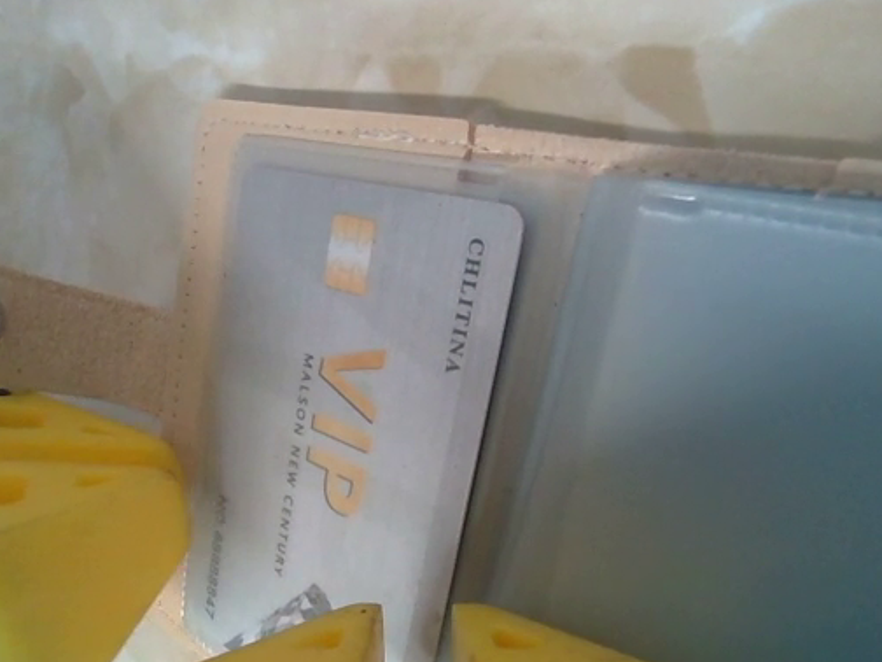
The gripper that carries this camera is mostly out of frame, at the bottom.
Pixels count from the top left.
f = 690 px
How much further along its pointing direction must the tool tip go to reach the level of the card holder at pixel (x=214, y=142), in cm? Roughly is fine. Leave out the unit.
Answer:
7
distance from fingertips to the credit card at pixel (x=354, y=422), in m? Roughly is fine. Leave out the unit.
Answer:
0.03
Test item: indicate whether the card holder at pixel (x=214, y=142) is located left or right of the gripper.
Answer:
left
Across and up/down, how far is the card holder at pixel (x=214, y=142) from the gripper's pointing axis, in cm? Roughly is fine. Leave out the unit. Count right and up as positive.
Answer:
[-4, 6]
